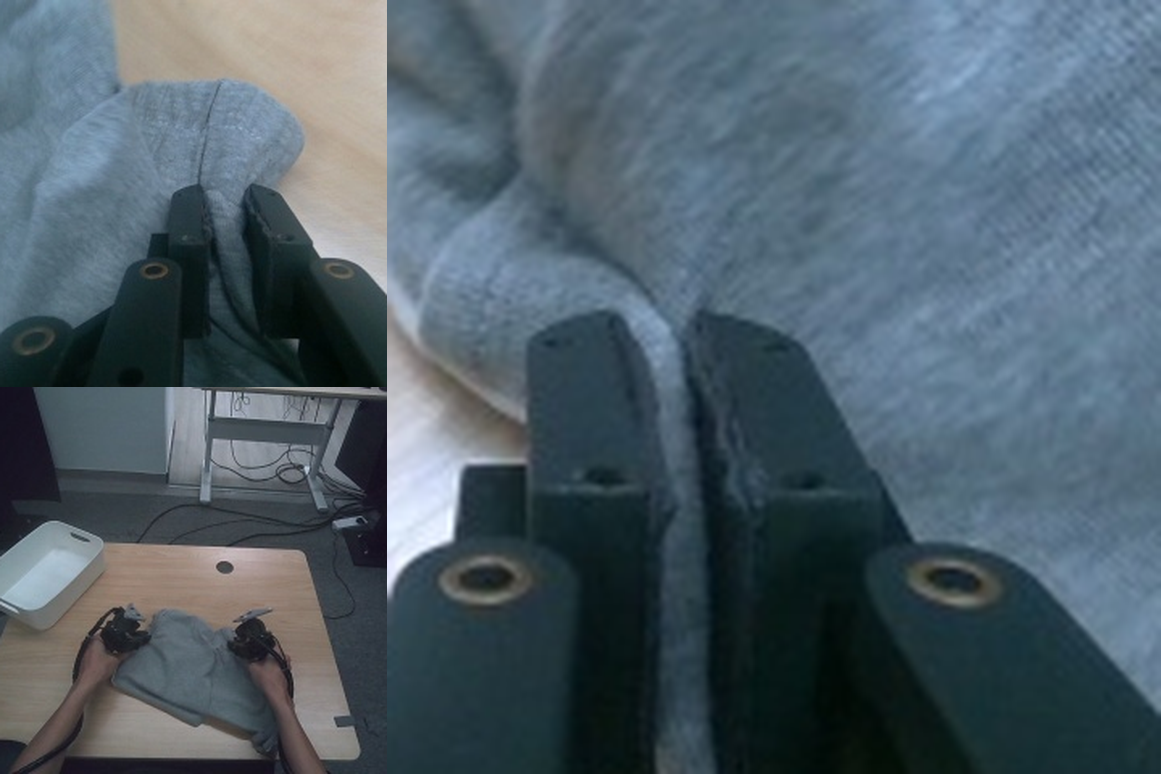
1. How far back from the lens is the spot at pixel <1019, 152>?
11.9 cm.
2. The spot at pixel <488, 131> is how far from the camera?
11.9 cm.
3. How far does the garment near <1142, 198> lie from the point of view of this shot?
11.9 cm.
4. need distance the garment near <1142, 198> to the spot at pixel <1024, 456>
3.0 cm.
